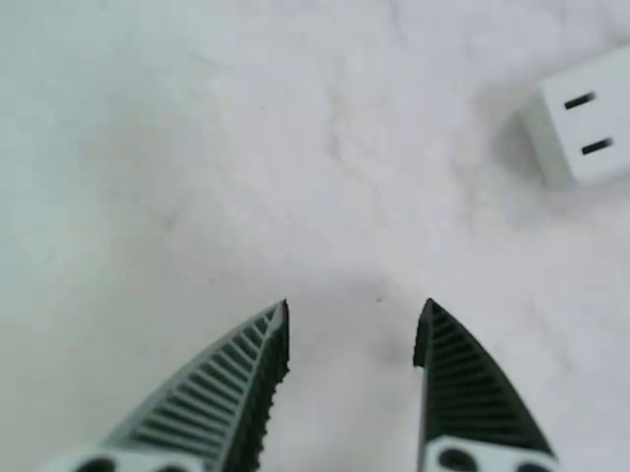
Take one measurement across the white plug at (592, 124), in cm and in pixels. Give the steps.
Real size ≈ 3.0 cm
Opposite edges: (571, 70), (612, 176)
Apparent size = √((612 − 571)² + (176 − 70)²) = 114 px
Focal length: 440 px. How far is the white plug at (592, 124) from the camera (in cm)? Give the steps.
Depth = focal length × real size ÷ apparent size = 440 × 3.0 ÷ 114 = 11.6 cm
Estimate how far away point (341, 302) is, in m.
0.147
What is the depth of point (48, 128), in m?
0.179
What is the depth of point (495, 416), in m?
0.087
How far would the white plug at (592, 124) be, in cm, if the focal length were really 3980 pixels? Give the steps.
Depth = focal length × real size ÷ apparent size = 3980 × 3.0 ÷ 114 = 104.7 cm
